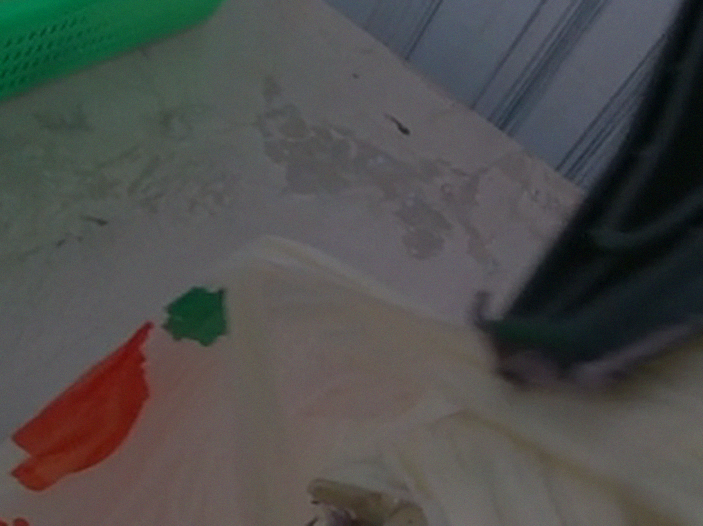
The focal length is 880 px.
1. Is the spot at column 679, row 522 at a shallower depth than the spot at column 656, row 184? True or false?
true
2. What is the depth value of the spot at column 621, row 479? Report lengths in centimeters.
approx. 9.9 cm
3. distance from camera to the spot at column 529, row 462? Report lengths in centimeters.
approx. 10.3 cm
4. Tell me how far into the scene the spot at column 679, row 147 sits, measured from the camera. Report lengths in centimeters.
approx. 12.2 cm
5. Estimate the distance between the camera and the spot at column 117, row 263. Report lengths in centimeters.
approx. 42.6 cm
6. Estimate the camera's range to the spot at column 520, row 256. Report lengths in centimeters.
approx. 59.9 cm
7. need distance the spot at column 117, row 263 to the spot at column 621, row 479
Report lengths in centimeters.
approx. 35.8 cm
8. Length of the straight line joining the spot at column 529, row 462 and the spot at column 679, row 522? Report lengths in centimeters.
approx. 1.8 cm
